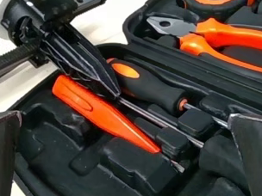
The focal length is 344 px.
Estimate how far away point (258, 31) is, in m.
0.256
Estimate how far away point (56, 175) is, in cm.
23.5
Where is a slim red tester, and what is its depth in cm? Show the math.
Pixel: (107, 120)
Edges: (99, 128), (113, 107)
Size in the image = √((113 - 99)² + (128 - 107)²) = 25 px
Actual size ≈ 1.9 cm
Distance from the camera = focal length × actual size / size in the image = 344 × 1.9 / 25 = 26.1 cm
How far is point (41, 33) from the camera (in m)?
0.260
